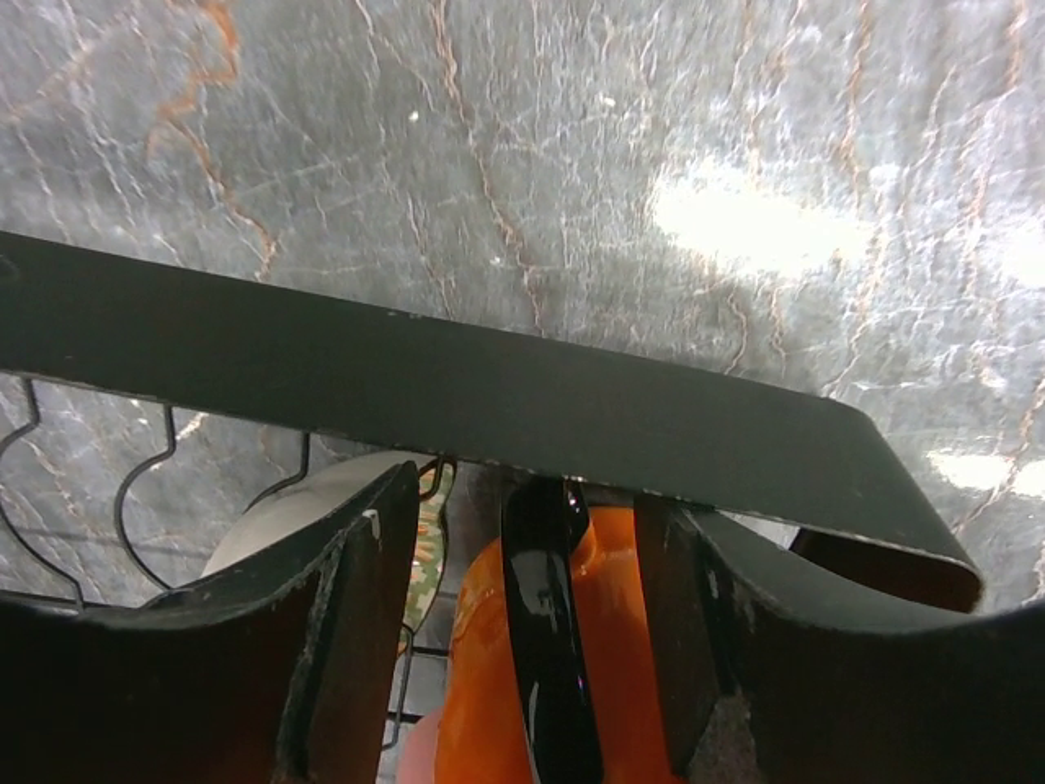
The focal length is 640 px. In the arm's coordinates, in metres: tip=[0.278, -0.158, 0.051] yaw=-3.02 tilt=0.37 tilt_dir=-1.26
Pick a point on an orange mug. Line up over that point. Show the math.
Orange mug: pixel (552, 703)
Spot straight below the gripper: (524, 474)
Error right in the picture ≈ 0.009 m
Error up in the picture ≈ -0.009 m
Picture right, in the arm's axes = (cos(yaw), sin(yaw)) = (cos(-3.02), sin(-3.02)) = (-0.993, -0.121)
Picture up, in the arm's axes = (-sin(yaw), cos(yaw)) = (0.121, -0.993)
Move = error right · picture right + error up · picture up = 0.009 · (-0.993, -0.121) + (-0.009) · (0.121, -0.993) = (-0.010, 0.008) m
Target = tip + move = (0.278, -0.158) + (-0.010, 0.008) = (0.268, -0.150) m
Length of the move = √((-0.010)² + 0.008²) = 0.013 m
Lined up to begin with (within 0.02 m)? 0.013 < 0.02, so yes
